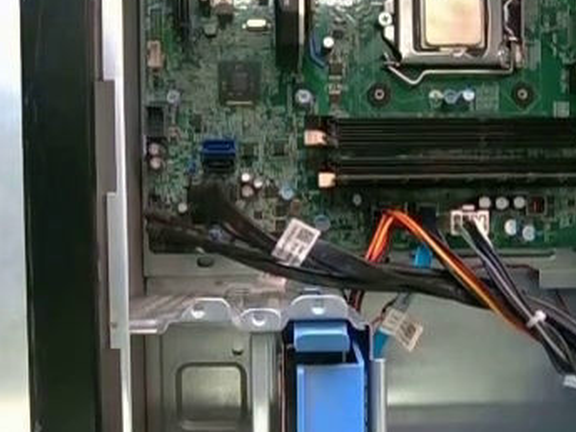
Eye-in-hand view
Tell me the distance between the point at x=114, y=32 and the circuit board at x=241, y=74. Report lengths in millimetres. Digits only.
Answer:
154
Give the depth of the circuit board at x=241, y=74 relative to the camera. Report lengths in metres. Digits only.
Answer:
0.341
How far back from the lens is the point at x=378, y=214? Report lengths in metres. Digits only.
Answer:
0.321
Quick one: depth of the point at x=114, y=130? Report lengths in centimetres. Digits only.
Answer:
18.9
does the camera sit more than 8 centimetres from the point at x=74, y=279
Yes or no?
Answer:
yes
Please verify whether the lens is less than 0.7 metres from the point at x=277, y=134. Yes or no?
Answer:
yes
